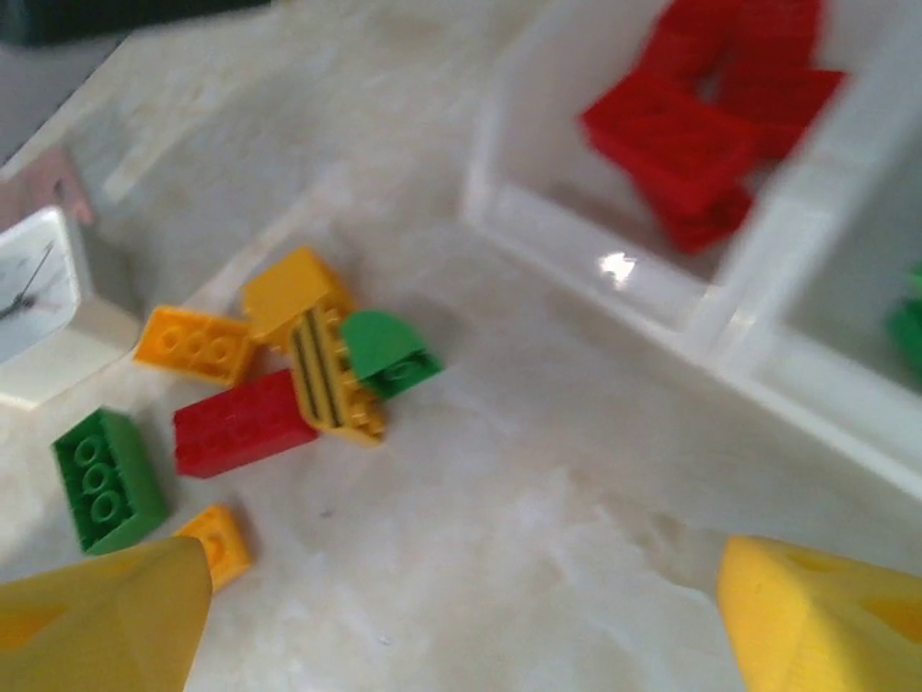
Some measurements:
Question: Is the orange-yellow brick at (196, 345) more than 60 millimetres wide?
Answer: No.

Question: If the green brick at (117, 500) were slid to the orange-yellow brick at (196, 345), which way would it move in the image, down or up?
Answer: Up.

